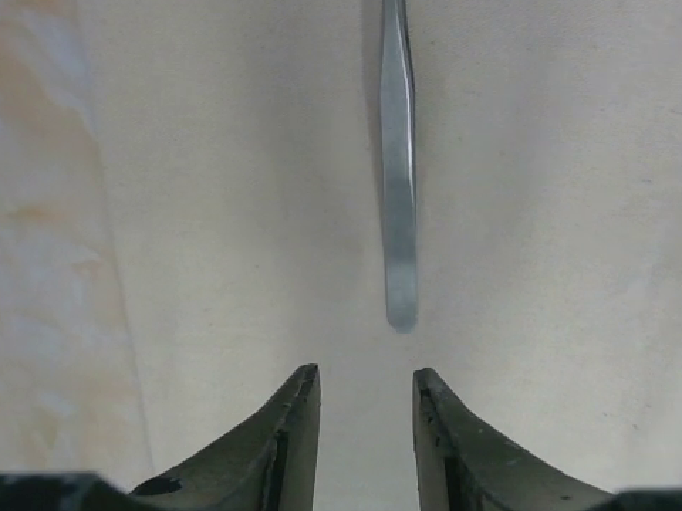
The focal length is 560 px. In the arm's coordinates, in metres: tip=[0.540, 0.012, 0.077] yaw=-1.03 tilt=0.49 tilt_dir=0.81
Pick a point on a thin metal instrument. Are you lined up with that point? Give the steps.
Thin metal instrument: pixel (395, 87)
Going straight down, the gripper lands at: (388, 313)
Offset right in the picture ~ 0.002 m
Offset up in the picture ~ 0.073 m
Picture right, in the arm's axes = (cos(yaw), sin(yaw)) = (cos(-1.03), sin(-1.03)) = (0.515, -0.857)
Picture up, in the arm's axes = (-sin(yaw), cos(yaw)) = (0.857, 0.515)
Move = offset right * picture right + offset up * picture up = 0.002 * (0.515, -0.857) + 0.073 * (0.857, 0.515) = (0.064, 0.036) m
Goal = tip + move = (0.540, 0.012) + (0.064, 0.036) = (0.604, 0.048) m
Length of the move = sqrt(0.064**2 + 0.036**2) = 0.073 m
Lined up (within 0.02 m)? 0.073 >= 0.02, so no
